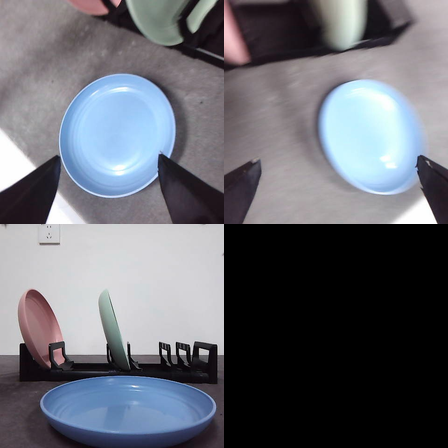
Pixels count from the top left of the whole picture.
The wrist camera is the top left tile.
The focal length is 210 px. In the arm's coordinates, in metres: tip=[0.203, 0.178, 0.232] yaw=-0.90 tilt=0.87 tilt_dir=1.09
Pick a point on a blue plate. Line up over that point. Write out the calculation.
Blue plate: at (118, 133)
Where the gripper would land: (172, 186)
Offset right in the image ≈ -0.077 m
Offset up in the image ≈ 0.084 m
Image right, in the arm's axes = (cos(yaw), sin(yaw)) = (cos(-0.90), sin(-0.90)) = (0.622, -0.783)
Image up, in the arm's axes = (-sin(yaw), cos(yaw)) = (0.783, 0.622)
Move = offset right × image right + offset up × image up = -0.077 × (0.622, -0.783) + 0.084 × (0.783, 0.622) = (0.018, 0.113) m
Goal = tip + move = (0.203, 0.178) + (0.018, 0.113) = (0.221, 0.291) m
Length of the move = √(0.018² + 0.113²) = 0.114 m
Lined up before the move (within 0.02 m)? 0.114 ≥ 0.02, so no
